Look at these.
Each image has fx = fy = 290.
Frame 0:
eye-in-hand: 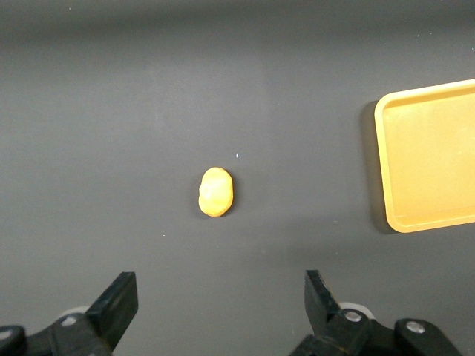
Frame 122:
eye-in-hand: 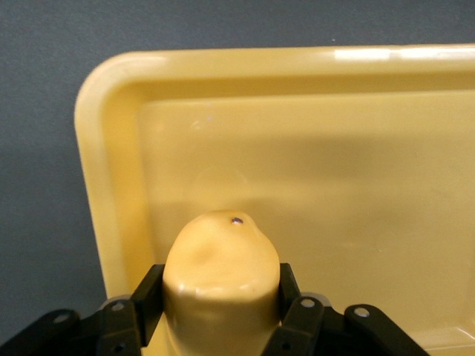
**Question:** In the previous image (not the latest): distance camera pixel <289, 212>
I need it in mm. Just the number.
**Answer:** 571

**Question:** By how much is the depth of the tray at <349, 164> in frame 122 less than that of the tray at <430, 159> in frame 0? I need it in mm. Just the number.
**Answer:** 357

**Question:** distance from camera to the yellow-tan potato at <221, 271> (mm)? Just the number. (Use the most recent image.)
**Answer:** 124

